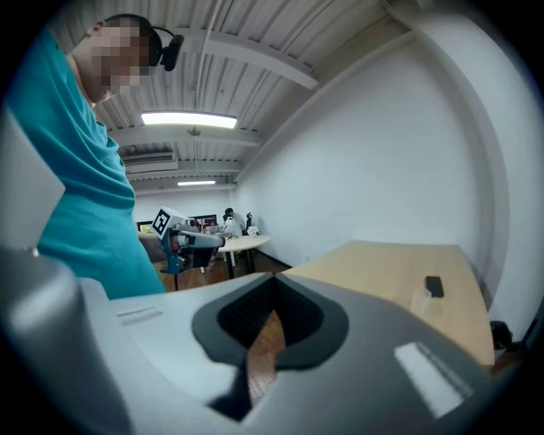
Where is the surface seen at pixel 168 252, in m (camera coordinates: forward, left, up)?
(0.243, 0.243, -0.091)

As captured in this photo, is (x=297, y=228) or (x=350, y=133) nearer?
(x=350, y=133)

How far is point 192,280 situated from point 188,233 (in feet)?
8.17

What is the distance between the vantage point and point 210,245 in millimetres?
264

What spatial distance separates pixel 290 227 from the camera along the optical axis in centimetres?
216.3

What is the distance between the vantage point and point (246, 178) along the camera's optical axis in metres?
3.75

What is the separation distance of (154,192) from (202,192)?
1834 millimetres

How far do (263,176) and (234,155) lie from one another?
1520 mm

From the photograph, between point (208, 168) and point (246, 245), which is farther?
point (208, 168)

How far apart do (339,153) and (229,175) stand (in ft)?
15.39

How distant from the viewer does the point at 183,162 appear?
3.18 metres

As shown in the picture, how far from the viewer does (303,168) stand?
170.2 cm

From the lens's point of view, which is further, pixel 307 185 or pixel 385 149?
pixel 307 185

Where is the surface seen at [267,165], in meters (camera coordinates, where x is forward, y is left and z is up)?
(2.587, 0.120, 1.022)

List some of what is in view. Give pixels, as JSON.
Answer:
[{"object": "small clear cup", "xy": [419, 302]}]

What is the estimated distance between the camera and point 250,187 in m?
3.58

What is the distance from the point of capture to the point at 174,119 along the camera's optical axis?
1017mm

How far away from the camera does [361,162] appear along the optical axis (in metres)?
1.01
